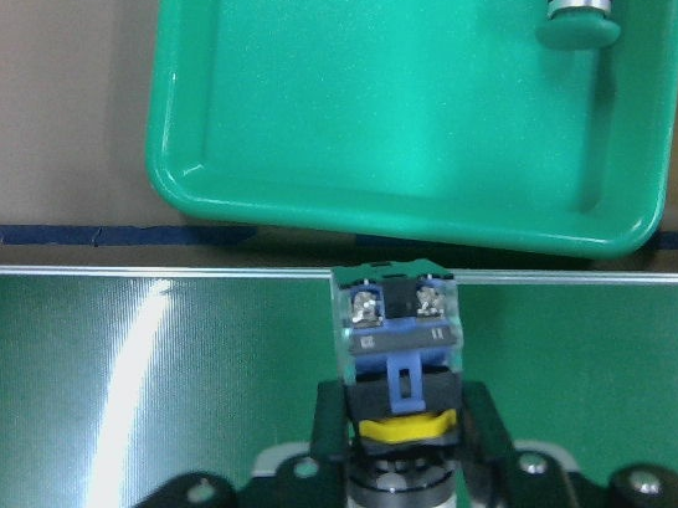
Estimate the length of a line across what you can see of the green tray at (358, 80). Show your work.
True size ≈ 24.8 cm
Edge pixels: (160, 36), (677, 88)
Apparent size = √((677 - 160)² + (88 - 36)²) = 520 px
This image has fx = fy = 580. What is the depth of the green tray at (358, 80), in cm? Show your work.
Depth = focal length × true size / apparent size = 580 × 24.8 / 520 = 27.7 cm
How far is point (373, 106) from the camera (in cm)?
29.8
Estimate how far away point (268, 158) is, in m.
0.30
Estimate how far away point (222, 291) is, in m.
0.23
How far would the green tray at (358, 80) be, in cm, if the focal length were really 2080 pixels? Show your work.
Depth = focal length × true size / apparent size = 2080 × 24.8 / 520 = 99.2 cm
